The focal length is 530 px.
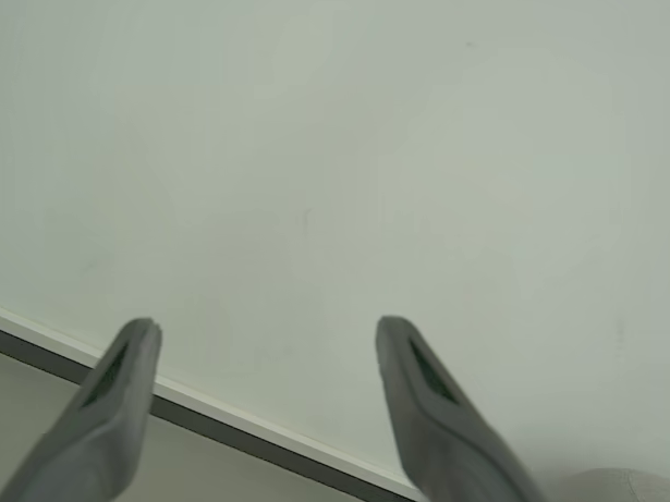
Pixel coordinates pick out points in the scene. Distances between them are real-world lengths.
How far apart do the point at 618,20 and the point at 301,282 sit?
418 mm

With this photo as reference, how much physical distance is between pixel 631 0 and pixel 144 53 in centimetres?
47.3

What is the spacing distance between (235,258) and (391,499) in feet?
1.590

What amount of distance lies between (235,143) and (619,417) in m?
0.656

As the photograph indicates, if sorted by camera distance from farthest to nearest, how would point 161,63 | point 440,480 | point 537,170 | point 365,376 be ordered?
point 365,376 > point 537,170 > point 161,63 > point 440,480

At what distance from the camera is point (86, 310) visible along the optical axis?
654mm

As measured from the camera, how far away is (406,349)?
9.8 cm

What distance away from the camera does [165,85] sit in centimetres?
54.5

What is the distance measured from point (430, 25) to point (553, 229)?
0.272 metres

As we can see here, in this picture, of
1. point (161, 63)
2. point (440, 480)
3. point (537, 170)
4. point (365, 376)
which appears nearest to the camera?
point (440, 480)

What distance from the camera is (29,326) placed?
2.136ft

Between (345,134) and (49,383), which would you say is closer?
(345,134)

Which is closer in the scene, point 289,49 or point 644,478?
point 289,49

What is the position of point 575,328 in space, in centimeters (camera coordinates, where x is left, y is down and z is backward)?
(-30.3, 10.0, -71.9)

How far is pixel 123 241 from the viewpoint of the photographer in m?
0.615

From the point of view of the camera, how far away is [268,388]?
0.731 m

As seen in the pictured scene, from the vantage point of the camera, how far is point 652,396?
0.779 metres

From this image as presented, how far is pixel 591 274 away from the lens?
686mm

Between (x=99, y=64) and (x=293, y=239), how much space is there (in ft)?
0.925

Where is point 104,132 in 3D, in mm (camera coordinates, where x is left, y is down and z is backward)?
(251, -131, -559)

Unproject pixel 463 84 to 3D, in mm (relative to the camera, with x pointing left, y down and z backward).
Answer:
(-127, -168, -576)

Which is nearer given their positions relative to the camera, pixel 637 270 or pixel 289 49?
pixel 289 49

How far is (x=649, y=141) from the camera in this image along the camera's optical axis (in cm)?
62.0
